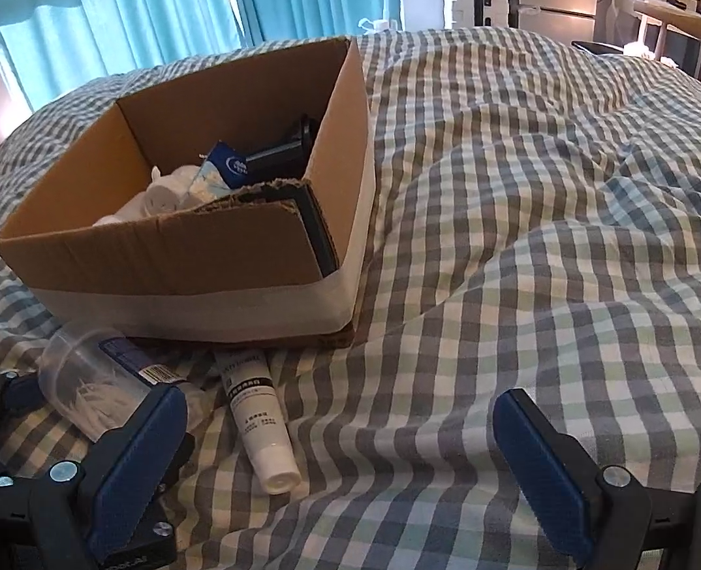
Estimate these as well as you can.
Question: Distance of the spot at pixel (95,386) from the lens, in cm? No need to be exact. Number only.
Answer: 18

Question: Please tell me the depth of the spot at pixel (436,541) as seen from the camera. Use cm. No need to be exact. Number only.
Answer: 11

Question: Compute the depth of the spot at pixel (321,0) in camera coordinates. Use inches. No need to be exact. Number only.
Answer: 74

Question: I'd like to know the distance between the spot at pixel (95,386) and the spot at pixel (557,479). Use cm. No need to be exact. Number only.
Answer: 21

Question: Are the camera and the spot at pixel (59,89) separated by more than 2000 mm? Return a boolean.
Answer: false

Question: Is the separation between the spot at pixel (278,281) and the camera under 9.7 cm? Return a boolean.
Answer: false

